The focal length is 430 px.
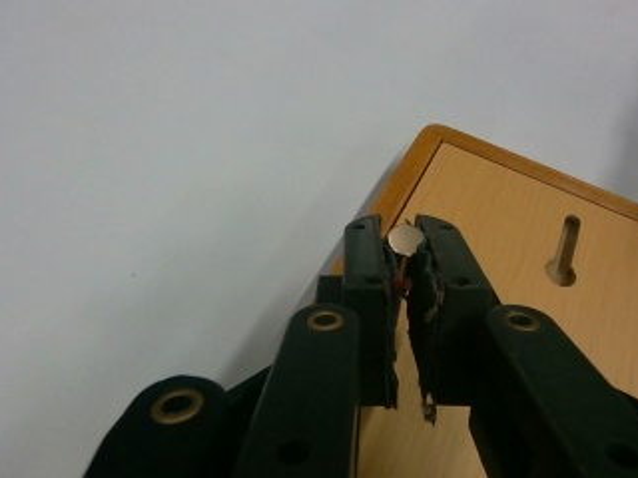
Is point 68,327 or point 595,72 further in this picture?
point 595,72

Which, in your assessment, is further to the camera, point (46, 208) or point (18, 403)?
point (46, 208)

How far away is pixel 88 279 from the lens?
0.497 feet

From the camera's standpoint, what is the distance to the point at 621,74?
0.22 meters

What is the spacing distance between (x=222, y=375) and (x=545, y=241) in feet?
0.35

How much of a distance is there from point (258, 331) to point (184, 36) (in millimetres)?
168

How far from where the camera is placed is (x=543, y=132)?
0.635ft

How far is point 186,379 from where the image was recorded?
0.07 metres

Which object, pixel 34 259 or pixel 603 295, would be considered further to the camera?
pixel 34 259

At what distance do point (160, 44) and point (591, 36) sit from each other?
0.24 meters

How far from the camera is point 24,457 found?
4.81 inches

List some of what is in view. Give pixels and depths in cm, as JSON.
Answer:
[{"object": "small round-headed metal pin", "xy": [407, 239], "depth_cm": 9.0}, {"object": "wooden board", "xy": [633, 299], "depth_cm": 11.6}]

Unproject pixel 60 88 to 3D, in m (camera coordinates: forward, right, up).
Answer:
(0.205, -0.116, 0.068)

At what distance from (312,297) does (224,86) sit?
0.385 feet

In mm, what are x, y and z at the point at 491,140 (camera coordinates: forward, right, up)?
(190, 78, 45)

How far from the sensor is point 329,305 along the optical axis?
7.5cm

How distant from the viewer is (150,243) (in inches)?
6.26

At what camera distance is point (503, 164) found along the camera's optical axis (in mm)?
152
